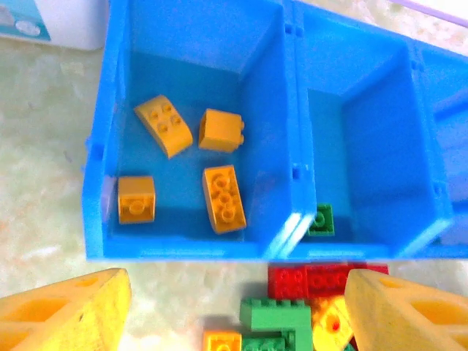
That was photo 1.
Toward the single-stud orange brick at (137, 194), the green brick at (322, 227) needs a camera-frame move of 18.1 cm left, 3.8 cm up and 4.9 cm back.
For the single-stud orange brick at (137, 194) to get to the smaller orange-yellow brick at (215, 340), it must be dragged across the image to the right.
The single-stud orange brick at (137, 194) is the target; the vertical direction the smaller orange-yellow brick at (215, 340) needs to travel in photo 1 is up.
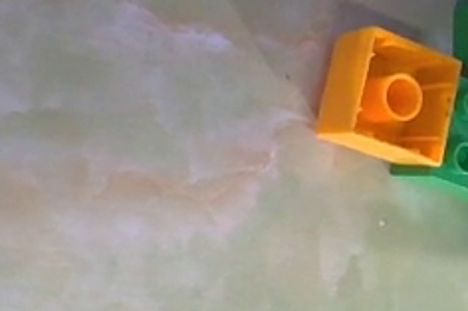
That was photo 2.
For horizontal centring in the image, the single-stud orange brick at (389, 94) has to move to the left.
